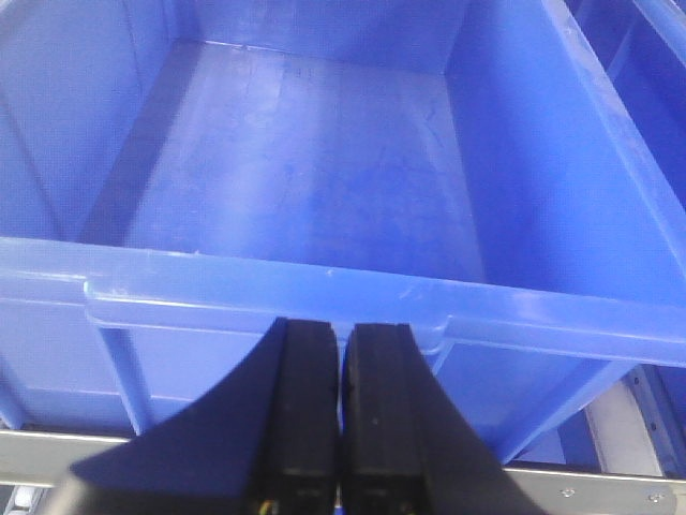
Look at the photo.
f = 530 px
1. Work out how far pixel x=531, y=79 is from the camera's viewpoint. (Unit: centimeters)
Approx. 37.6 cm
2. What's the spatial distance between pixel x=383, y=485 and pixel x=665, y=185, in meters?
Approx. 0.236 m
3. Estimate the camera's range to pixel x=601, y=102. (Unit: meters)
Approx. 0.291 m
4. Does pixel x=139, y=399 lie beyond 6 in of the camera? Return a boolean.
True
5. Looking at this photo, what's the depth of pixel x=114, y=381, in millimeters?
Approx. 244 mm
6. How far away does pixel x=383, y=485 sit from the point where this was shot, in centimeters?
Approx. 7.1 cm
